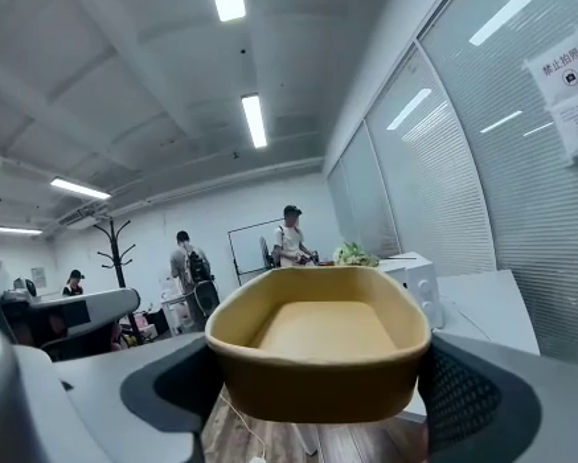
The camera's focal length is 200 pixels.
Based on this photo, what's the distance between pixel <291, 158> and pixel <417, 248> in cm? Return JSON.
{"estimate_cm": 341}
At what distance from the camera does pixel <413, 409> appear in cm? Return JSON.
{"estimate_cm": 29}
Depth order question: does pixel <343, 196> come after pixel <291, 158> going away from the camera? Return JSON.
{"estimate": false}
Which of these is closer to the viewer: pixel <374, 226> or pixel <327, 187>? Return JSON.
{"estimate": "pixel <374, 226>"}
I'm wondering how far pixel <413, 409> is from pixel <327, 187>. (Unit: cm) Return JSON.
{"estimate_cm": 446}
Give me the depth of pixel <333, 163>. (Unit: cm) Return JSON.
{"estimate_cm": 354}
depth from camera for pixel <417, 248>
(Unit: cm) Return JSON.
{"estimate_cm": 167}
